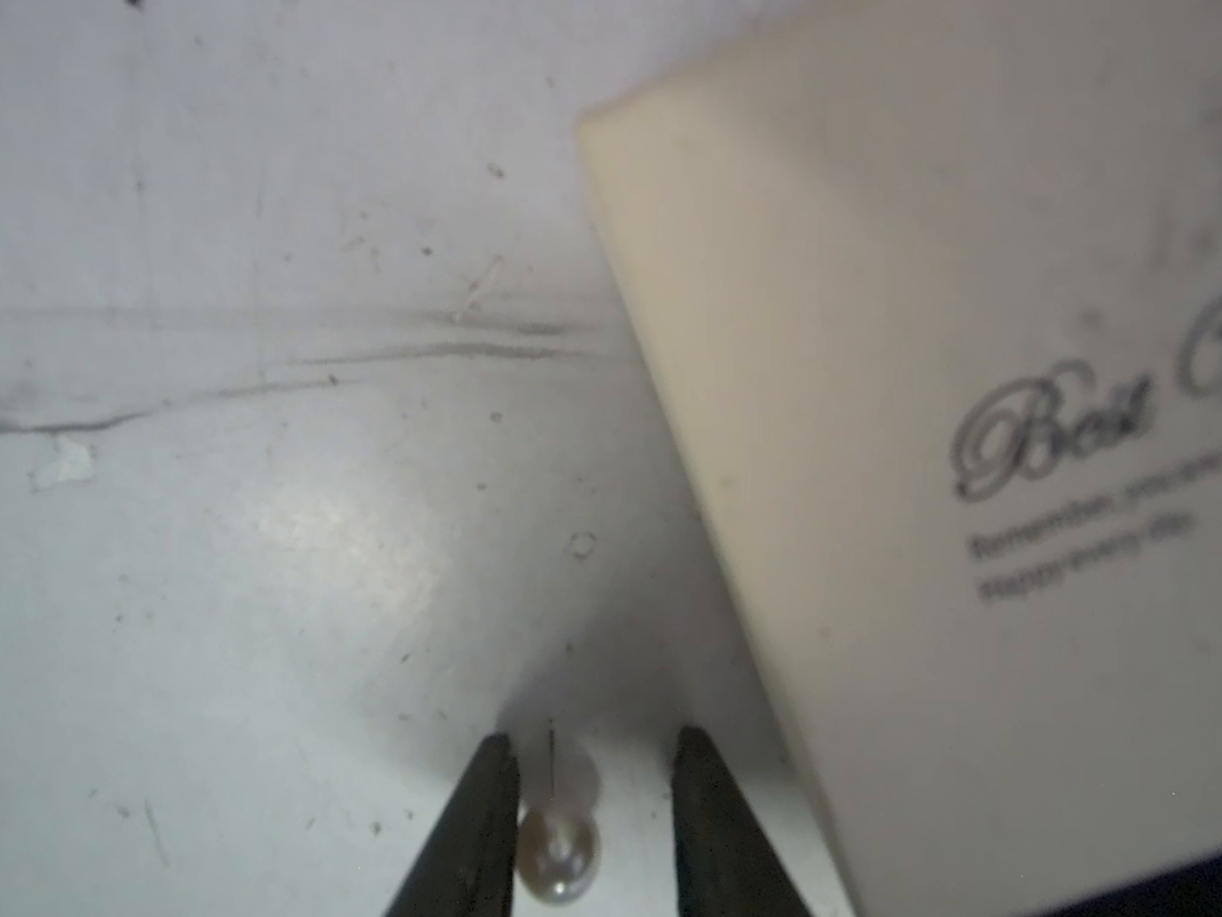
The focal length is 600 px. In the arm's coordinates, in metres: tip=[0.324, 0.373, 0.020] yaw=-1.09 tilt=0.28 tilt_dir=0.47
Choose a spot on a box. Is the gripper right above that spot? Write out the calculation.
Box: at (1028, 235)
Going straight down, the gripper lands at: (592, 755)
Gap right in the image ≈ 0.033 m
Gap up in the image ≈ 0.072 m
Image right, in the arm's axes = (cos(yaw), sin(yaw)) = (cos(-1.09), sin(-1.09)) = (0.462, -0.887)
Image up, in the arm's axes = (-sin(yaw), cos(yaw)) = (0.887, 0.462)
Move = gap right × image right + gap up × image up = 0.033 × (0.462, -0.887) + 0.072 × (0.887, 0.462) = (0.079, 0.004) m
Target = tip + move = (0.324, 0.373) + (0.079, 0.004) = (0.403, 0.377) m
Distance to move = √(0.079² + 0.004²) = 0.079 m
Lined up (within 0.02 m)? 0.079 ≥ 0.02, so no
